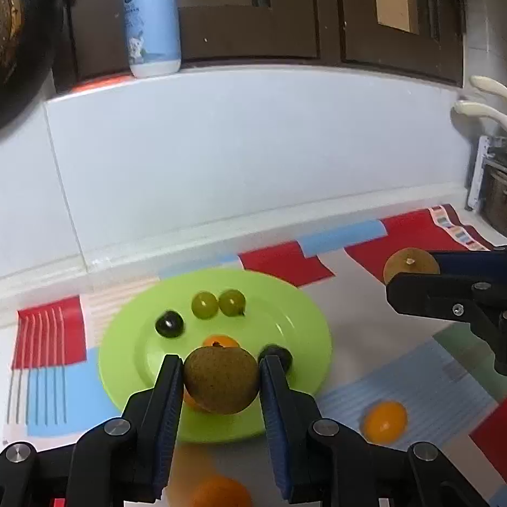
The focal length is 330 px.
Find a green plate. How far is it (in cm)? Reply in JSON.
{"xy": [280, 314], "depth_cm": 33.9}
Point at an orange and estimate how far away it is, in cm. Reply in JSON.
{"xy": [220, 501], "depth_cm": 16.9}
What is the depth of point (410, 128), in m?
0.430
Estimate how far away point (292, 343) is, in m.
0.307
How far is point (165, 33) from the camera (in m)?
0.279
